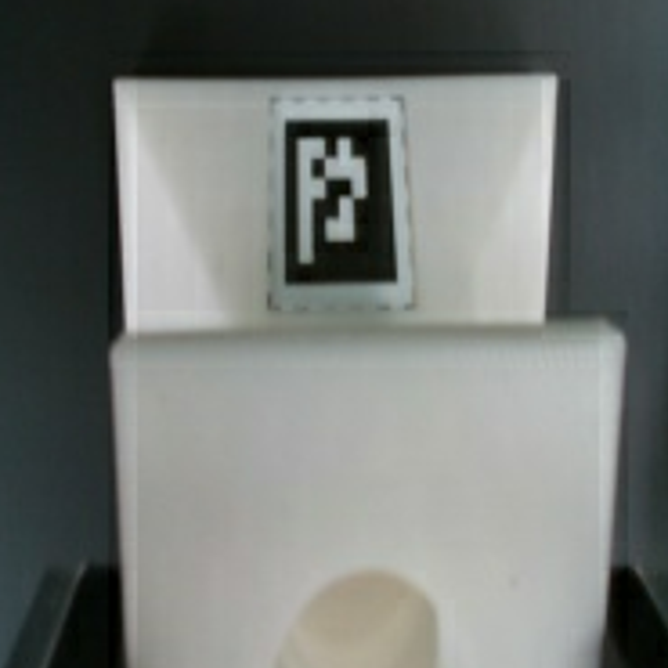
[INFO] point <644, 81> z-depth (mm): 127
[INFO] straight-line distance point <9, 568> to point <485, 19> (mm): 128
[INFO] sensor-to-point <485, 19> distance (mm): 123
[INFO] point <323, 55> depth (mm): 121
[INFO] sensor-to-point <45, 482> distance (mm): 129
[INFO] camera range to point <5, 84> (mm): 117
